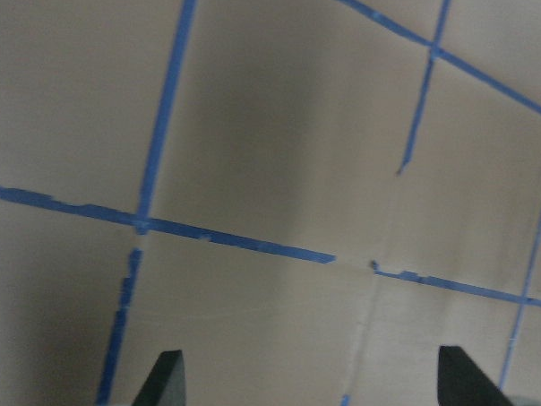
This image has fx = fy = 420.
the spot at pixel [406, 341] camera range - 0.46 m
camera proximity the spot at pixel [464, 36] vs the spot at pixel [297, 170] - The spot at pixel [297, 170]
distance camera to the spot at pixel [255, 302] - 0.38 m
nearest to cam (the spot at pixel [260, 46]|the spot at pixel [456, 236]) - The spot at pixel [260, 46]
